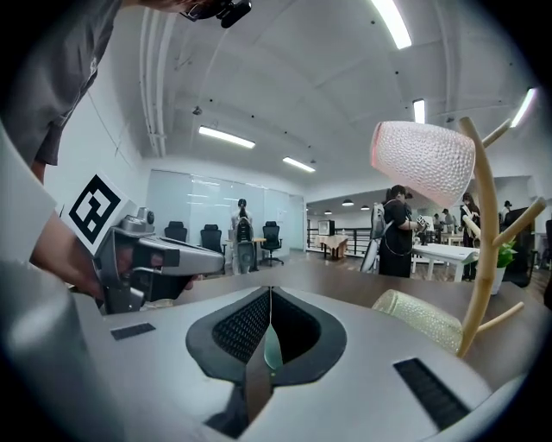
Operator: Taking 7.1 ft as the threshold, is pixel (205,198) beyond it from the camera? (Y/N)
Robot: Y.
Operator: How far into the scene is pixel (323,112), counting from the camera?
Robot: 8 ft.
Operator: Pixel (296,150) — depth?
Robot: 13 ft.
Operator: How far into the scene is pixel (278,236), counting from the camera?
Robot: 12 ft.
